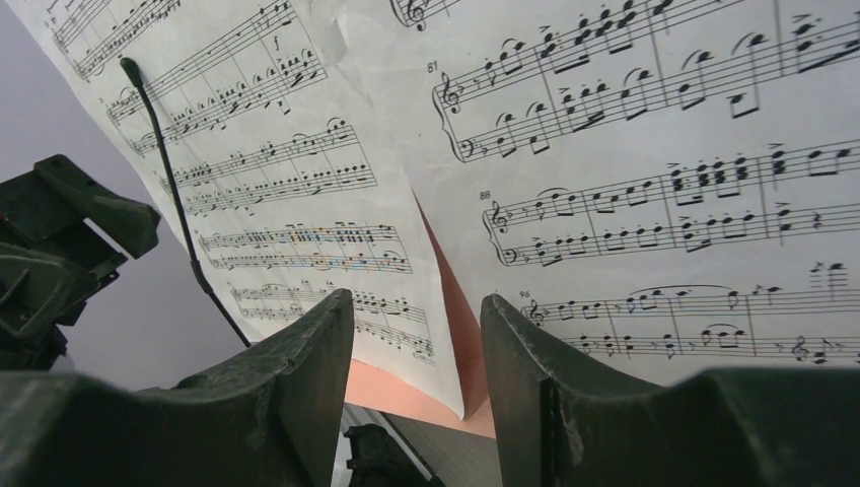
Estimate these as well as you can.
The microphone at [130, 66] lies, in relation to the page at [299, 205], on the left side of it in the image.
The microphone at [130, 66] is the target; the vertical direction the page at [299, 205] needs to travel in the image is up.
